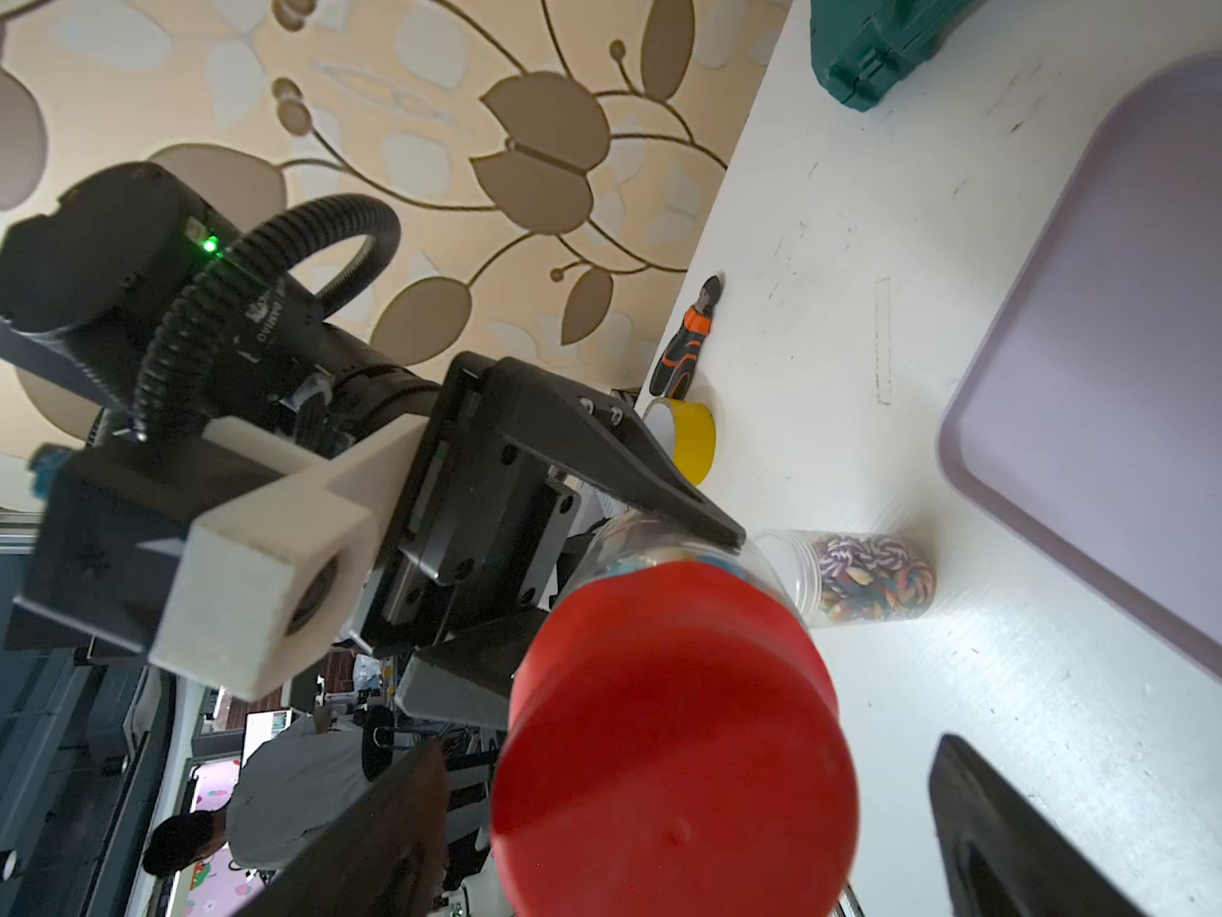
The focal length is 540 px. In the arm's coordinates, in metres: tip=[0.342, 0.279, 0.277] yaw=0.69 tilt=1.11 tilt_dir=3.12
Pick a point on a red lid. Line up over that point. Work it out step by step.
Red lid: at (673, 808)
Spot straight below the gripper: (677, 774)
Offset right in the image ≈ 0.010 m
Offset up in the image ≈ 0.000 m
Image right, in the arm's axes = (cos(yaw), sin(yaw)) = (cos(0.69), sin(0.69)) = (0.771, 0.637)
Image up, in the arm's axes = (-sin(yaw), cos(yaw)) = (-0.637, 0.771)
Move = offset right × image right + offset up × image up = 0.010 × (0.771, 0.637) + 0.000 × (-0.637, 0.771) = (0.008, 0.006) m
Target = tip + move = (0.342, 0.279) + (0.008, 0.006) = (0.350, 0.285) m
Length of the move = √(0.008² + 0.006²) = 0.010 m
Lined up before the move (within 0.02 m)? 0.010 < 0.02, so yes
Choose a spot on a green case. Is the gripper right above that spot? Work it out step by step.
Green case: at (870, 37)
Spot straight below the gripper: (677, 774)
Offset right in the image ≈ -0.107 m, ignoring height (the point only appears right of the landing spot because of the viewpoint)
Offset up in the image ≈ 0.366 m
Image right, in the arm's axes = (cos(yaw), sin(yaw)) = (cos(0.69), sin(0.69)) = (0.771, 0.637)
Image up, in the arm's axes = (-sin(yaw), cos(yaw)) = (-0.637, 0.771)
Move = offset right × image right + offset up × image up = -0.107 × (0.771, 0.637) + 0.366 × (-0.637, 0.771) = (-0.316, 0.214) m
Target = tip + move = (0.342, 0.279) + (-0.316, 0.214) = (0.026, 0.493) m
Length of the move = √((-0.316)² + 0.214²) = 0.382 m
Lined up (within 0.02 m)? 0.382 ≥ 0.02, so no
